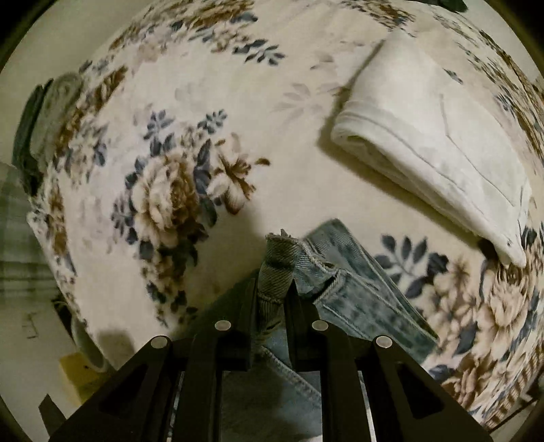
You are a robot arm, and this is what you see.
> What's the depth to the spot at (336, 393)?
about 4 cm
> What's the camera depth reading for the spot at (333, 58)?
about 21 cm
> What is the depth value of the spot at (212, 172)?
about 21 cm
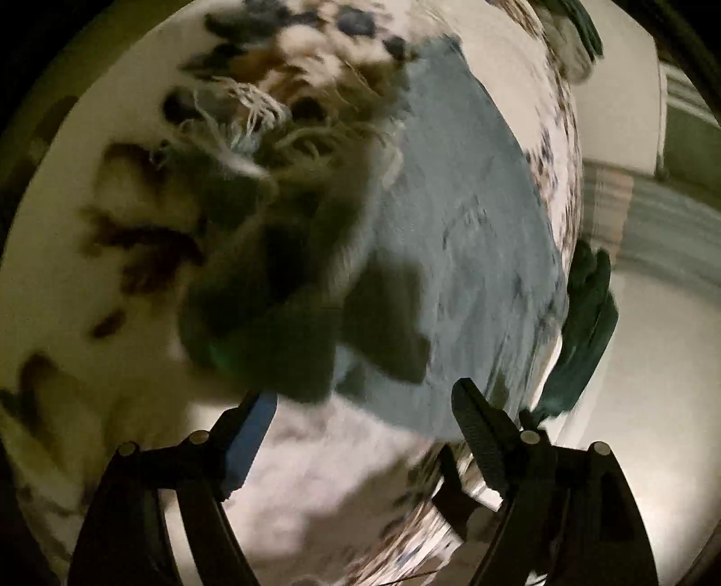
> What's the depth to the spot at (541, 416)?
about 154 cm
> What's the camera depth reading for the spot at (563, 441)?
about 139 cm
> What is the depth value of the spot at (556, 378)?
about 122 cm
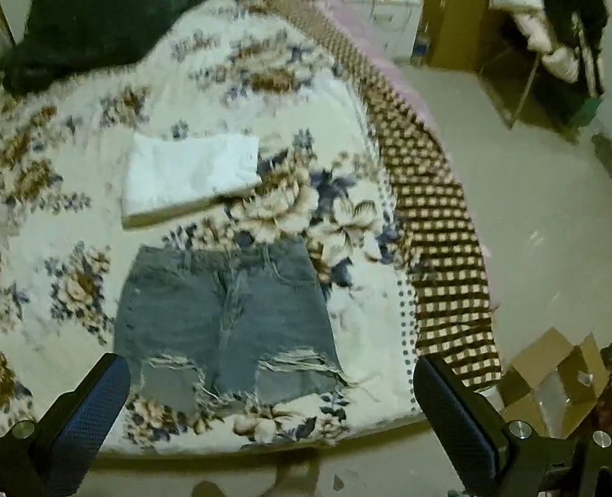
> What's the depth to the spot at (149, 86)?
about 100 cm
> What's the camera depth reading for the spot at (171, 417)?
about 60 cm
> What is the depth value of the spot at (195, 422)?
about 60 cm
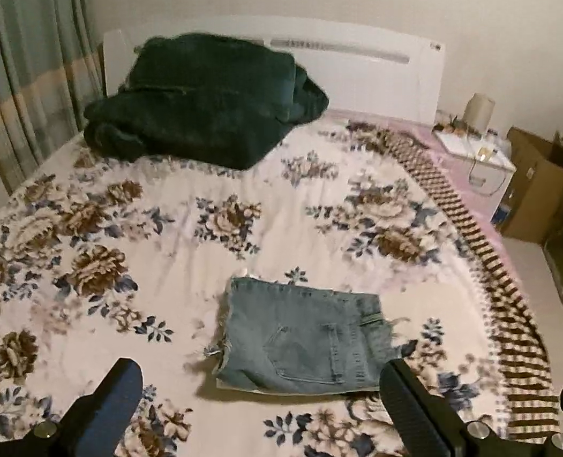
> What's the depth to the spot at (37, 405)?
about 49 cm
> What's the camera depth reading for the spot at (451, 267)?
about 86 cm
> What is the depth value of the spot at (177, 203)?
about 100 cm
